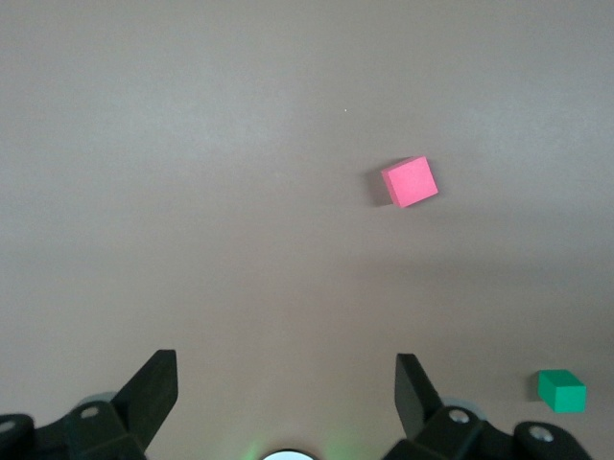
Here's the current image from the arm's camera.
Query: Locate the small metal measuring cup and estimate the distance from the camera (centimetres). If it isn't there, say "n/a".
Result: n/a
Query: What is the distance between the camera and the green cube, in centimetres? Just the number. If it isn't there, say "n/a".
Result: 62.0
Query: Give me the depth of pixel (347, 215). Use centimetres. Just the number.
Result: 62.1
